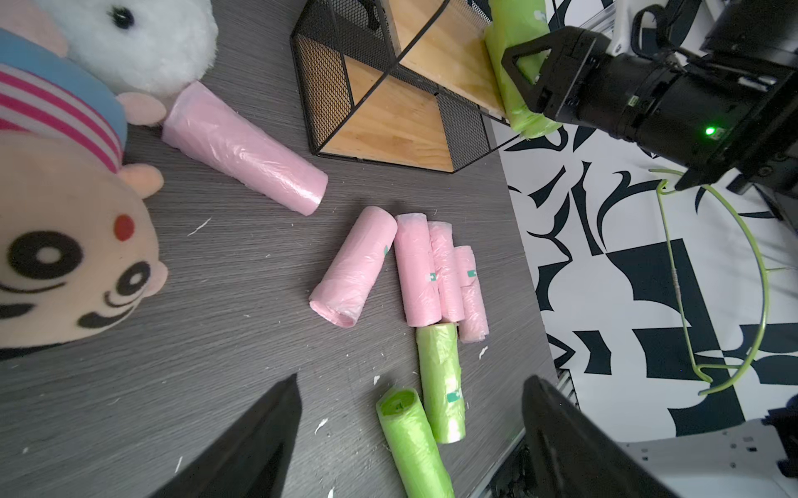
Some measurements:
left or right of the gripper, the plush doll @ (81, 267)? left
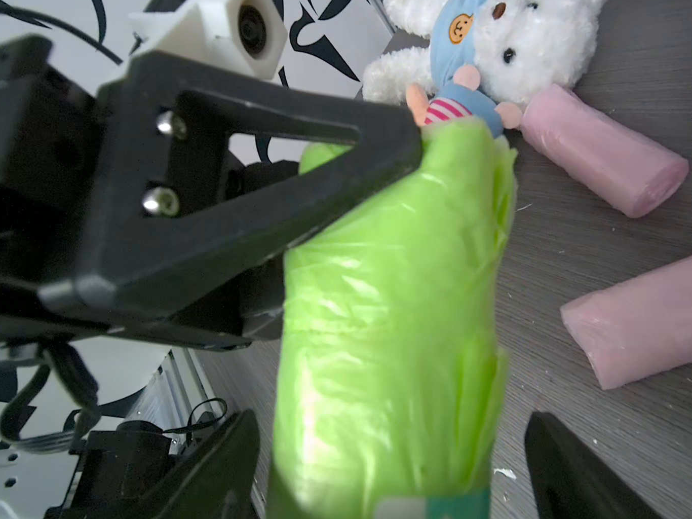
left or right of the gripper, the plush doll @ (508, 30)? right
